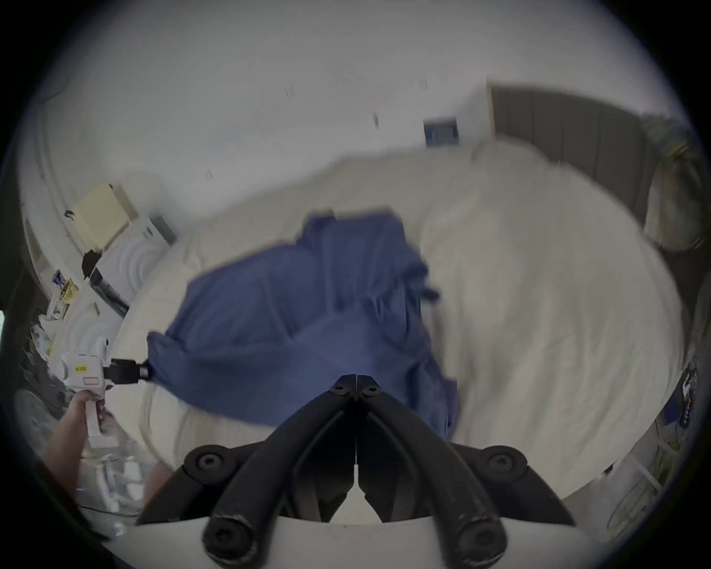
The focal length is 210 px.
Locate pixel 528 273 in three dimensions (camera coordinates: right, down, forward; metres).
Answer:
(0.262, -0.018, 0.247)

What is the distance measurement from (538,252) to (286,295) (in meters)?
0.44

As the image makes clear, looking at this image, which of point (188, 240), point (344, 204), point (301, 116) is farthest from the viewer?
point (188, 240)

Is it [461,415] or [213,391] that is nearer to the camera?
[461,415]

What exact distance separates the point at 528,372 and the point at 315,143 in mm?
1133

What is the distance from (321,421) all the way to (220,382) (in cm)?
31.1

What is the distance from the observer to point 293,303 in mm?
337

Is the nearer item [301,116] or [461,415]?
[461,415]

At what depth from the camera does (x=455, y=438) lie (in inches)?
6.21

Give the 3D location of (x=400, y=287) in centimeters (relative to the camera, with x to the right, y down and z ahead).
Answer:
(6.3, 0.4, 29.1)

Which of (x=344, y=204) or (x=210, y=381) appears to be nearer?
(x=210, y=381)

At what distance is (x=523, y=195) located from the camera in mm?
362

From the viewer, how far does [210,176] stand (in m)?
0.94

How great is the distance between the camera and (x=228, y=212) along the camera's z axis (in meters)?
0.93

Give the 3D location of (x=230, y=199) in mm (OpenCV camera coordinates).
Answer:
(-759, -520, 1067)

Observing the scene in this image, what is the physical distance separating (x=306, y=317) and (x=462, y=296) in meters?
0.23

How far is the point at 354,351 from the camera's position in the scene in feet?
0.81

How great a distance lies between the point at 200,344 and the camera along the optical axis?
1.108 feet

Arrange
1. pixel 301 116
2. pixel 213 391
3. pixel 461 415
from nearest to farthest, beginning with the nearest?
pixel 461 415 → pixel 213 391 → pixel 301 116

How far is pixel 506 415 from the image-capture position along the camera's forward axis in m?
0.15

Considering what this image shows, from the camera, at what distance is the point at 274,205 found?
72.9 centimetres

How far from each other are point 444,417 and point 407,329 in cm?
11.5

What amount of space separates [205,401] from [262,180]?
110.5cm
